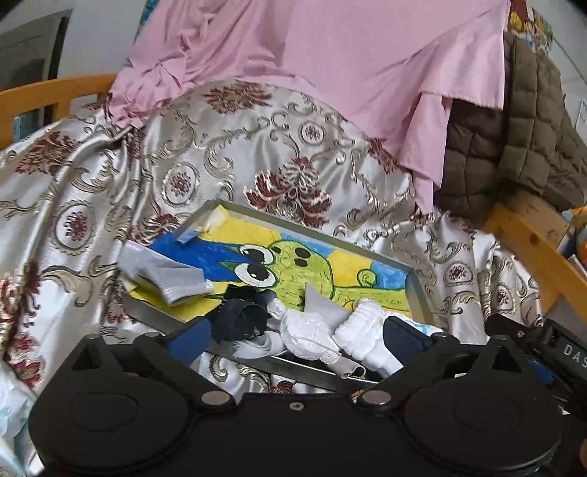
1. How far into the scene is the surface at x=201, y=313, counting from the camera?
Roughly 264 mm.
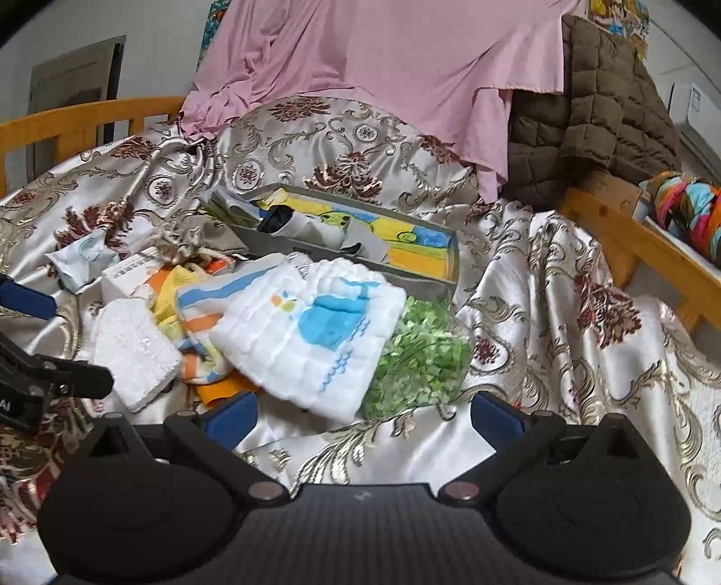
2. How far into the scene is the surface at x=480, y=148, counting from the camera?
Roughly 736 mm.
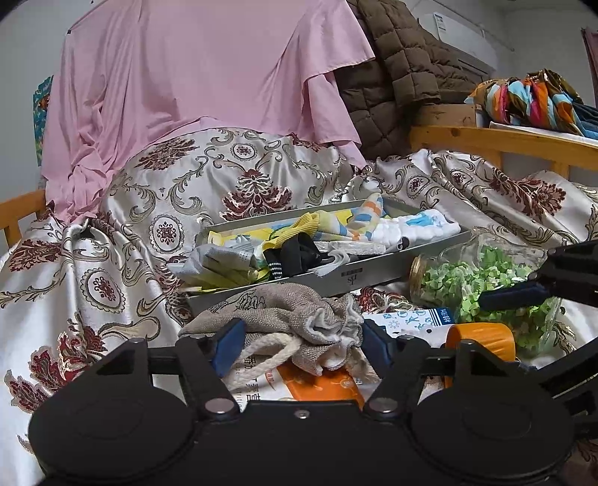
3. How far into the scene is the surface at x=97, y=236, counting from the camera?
Roughly 403 mm.
